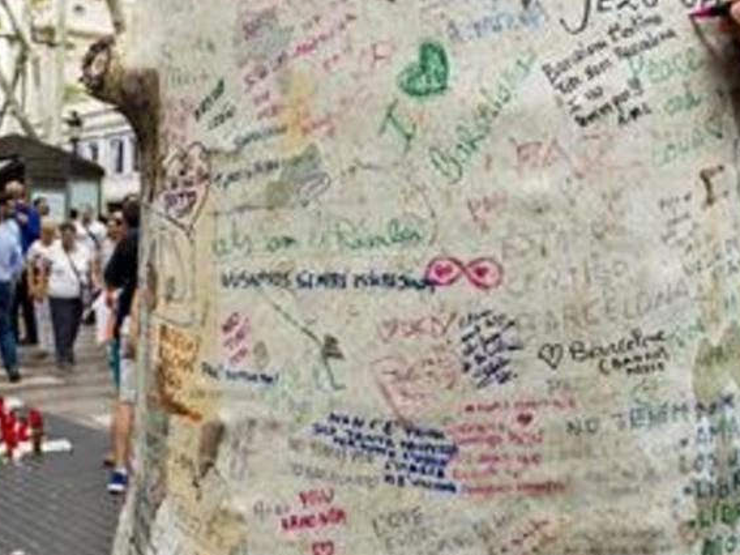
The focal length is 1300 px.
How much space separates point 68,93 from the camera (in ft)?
175

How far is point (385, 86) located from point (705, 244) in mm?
455

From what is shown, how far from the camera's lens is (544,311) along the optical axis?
1.62m

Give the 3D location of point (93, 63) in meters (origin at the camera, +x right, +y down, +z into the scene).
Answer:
(-0.45, -0.35, 2.10)

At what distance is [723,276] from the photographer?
169 centimetres

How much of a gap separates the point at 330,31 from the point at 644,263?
495 millimetres

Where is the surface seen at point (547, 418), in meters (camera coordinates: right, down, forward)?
(0.22, 0.17, 1.62)

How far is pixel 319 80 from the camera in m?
1.68

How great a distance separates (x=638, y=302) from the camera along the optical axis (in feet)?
5.38

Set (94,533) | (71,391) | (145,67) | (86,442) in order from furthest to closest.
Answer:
1. (71,391)
2. (86,442)
3. (94,533)
4. (145,67)

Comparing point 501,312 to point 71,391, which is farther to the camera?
point 71,391

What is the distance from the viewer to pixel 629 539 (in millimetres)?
1622

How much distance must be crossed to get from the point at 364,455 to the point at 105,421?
9986 millimetres

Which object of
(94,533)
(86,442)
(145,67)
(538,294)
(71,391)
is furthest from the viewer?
(71,391)

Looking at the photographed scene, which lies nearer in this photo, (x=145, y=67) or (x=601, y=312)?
(x=601, y=312)

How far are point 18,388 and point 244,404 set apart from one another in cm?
1213

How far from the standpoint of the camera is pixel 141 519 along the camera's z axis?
6.52 ft

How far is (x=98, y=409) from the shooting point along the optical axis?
39.4 ft

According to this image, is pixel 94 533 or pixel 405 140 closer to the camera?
pixel 405 140

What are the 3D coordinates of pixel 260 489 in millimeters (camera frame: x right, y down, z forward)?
(-146, 281, 1745)

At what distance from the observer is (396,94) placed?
5.38ft

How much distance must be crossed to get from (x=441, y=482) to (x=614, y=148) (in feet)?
1.54

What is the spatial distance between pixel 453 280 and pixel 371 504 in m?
0.30
